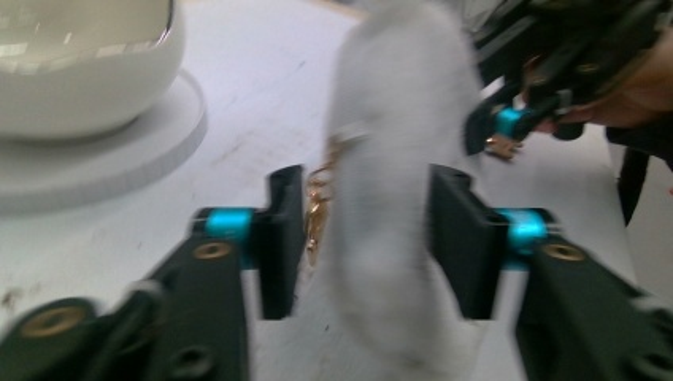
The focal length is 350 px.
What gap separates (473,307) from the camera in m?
0.08

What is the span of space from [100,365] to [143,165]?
162 mm

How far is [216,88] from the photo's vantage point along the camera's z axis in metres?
0.29

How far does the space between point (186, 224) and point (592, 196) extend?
30.3cm

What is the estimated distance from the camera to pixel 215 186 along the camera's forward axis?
0.20 m

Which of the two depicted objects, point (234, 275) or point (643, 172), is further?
point (643, 172)

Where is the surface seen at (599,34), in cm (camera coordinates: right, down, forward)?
(13.1, -7.8, 17.1)

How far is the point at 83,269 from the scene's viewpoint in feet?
0.50

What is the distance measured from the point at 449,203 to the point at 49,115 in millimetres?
178

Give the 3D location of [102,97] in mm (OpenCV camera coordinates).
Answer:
(-112, -45, 163)

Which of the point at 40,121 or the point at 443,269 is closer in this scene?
the point at 443,269

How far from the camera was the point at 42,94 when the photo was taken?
147mm

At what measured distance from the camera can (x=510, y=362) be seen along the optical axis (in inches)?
6.30

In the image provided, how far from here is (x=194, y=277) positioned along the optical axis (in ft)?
0.21

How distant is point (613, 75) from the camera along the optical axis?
0.566 feet

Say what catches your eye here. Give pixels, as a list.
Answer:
- gold-coloured chain (318, 197)

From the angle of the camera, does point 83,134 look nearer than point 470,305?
No

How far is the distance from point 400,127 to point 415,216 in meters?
0.04
